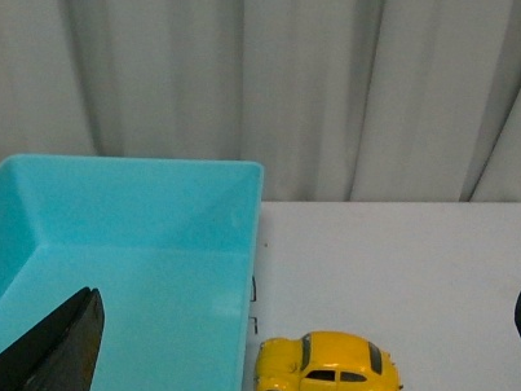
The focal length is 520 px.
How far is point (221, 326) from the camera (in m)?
0.433
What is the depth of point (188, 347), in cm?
41.4
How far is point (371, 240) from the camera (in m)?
0.546
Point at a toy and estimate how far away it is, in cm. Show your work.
Position in the image: (329, 369)
Opposite edges: (255, 363), (398, 374)
Apparent size = √((398 - 255)² + (374 - 363)²) = 143 px
Physical size ≈ 10.4 cm
Depth = focal length · physical size / apparent size = 520 · 10.4 / 143 = 37.8 cm
